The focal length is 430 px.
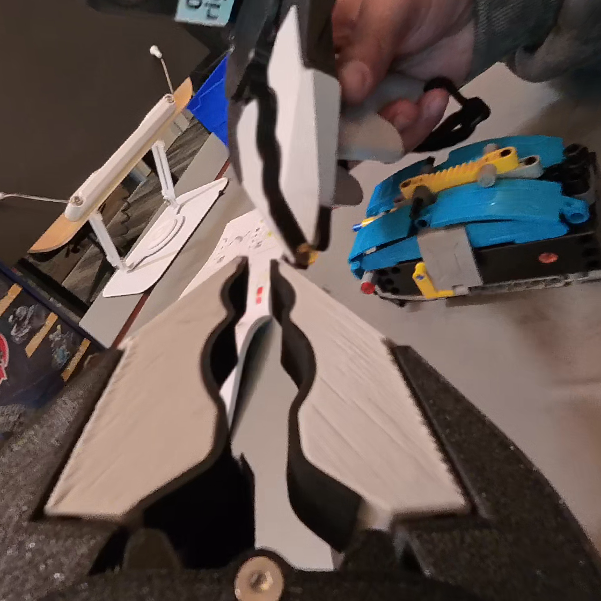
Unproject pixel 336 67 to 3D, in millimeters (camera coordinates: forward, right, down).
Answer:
(182, 13, -97)

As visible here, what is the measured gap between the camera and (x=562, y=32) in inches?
9.49

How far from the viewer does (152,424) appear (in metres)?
0.07

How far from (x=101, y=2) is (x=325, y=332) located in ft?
0.65

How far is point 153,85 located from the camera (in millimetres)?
553

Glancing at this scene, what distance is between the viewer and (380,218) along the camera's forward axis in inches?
9.85

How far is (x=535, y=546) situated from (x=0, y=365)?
41.3 centimetres

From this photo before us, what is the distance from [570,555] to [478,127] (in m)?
0.35

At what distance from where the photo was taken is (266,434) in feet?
0.87

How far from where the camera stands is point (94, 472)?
6.6 cm

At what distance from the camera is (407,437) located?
7.6cm

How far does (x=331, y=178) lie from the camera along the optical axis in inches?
6.15

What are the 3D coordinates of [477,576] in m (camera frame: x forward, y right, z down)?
(0.058, 0.022, 0.036)

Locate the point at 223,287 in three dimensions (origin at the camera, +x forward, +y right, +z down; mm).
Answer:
(115, -22, -3)

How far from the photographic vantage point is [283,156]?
163 mm

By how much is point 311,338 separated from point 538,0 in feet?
0.77
